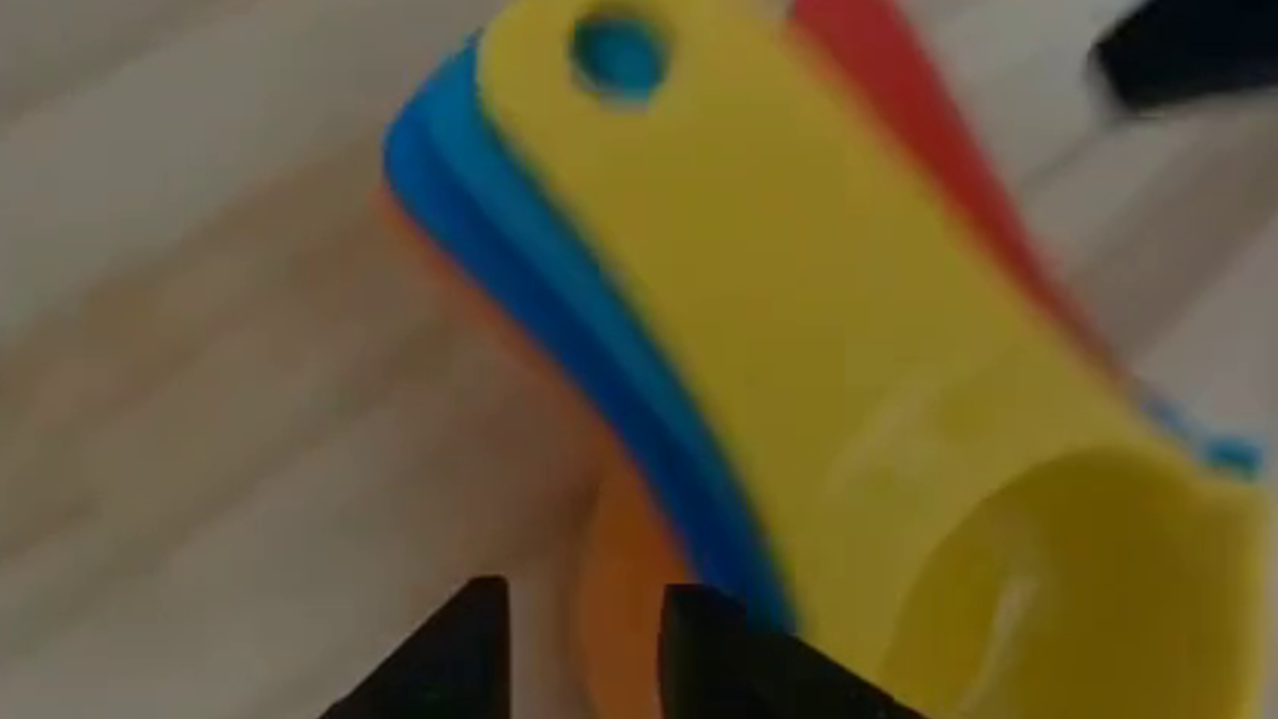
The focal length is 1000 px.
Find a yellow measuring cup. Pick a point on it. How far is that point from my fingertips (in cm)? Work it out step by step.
Where the fingertips would meet: pixel (599, 633), depth ~ 11.0 cm
Yellow measuring cup: pixel (1024, 557), depth ~ 13.7 cm
Ahead = object depth - fingertip depth = 13.7 - 11.0 = 2.7 cm
Right of the fingertips ~ 6.2 cm
Down from the fingertips ~ -0.5 cm
Straight-line distance = sqrt(ahead**2 + right**2 + down**2) = sqrt(2.7**2 + 6.2**2 + (-0.5)**2) = 6.8 cm
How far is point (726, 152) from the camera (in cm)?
9.8
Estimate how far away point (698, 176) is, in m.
0.097
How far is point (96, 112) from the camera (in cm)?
13.2
